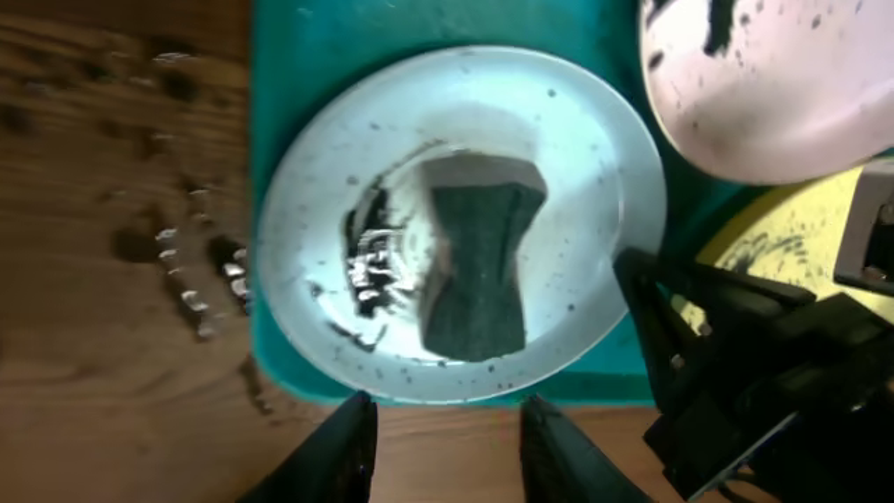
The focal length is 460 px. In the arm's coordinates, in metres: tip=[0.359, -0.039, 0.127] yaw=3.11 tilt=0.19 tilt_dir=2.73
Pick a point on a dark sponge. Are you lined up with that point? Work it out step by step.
Dark sponge: pixel (479, 257)
Where the gripper would land: (396, 187)
Offset right in the picture ≈ 0.032 m
Offset up in the picture ≈ -0.021 m
Picture right, in the arm's axes = (cos(yaw), sin(yaw)) = (cos(3.11), sin(3.11)) = (-1.000, 0.032)
Picture up, in the arm's axes = (-sin(yaw), cos(yaw)) = (-0.032, -1.000)
Move = offset right × picture right + offset up × picture up = 0.032 × (-1.000, 0.032) + (-0.021) × (-0.032, -1.000) = (-0.031, 0.022) m
New position = tip + move = (0.359, -0.039) + (-0.031, 0.022) = (0.328, -0.017) m
Distance to move = √((-0.031)² + 0.022²) = 0.038 m
Lined up (within 0.02 m)? 0.038 ≥ 0.02, so no
